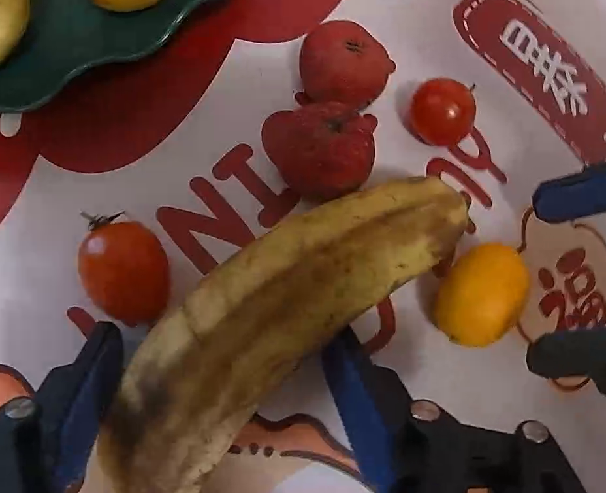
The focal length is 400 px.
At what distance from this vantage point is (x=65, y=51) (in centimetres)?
12.9

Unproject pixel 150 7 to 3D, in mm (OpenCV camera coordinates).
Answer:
(-60, -101, 139)

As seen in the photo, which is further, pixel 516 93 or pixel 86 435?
pixel 516 93

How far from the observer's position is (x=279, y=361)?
0.313 feet

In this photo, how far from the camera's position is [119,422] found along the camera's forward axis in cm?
8.6

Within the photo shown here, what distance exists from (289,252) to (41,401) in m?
0.068

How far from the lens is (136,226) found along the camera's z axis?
0.356 feet

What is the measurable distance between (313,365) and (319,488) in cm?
4.3

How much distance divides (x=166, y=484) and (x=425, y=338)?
9.5 centimetres

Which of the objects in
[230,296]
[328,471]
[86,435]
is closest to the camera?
[86,435]

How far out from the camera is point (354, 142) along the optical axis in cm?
12.1

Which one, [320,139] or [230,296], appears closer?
[230,296]

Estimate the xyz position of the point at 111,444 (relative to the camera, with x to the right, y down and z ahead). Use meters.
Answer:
(-0.046, 0.052, 0.086)

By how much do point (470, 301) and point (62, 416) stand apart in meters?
0.112

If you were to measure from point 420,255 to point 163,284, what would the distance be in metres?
0.074

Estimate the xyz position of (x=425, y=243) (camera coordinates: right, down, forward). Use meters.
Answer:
(0.035, -0.001, 0.112)

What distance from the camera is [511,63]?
0.604 ft

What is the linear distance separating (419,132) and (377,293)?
0.074m

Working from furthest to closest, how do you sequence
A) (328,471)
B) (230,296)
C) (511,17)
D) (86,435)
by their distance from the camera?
(511,17) → (328,471) → (230,296) → (86,435)

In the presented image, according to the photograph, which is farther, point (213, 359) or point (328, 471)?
point (328, 471)

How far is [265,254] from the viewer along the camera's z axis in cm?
10.0

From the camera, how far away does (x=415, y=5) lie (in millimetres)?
182

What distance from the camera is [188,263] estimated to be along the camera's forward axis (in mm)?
127
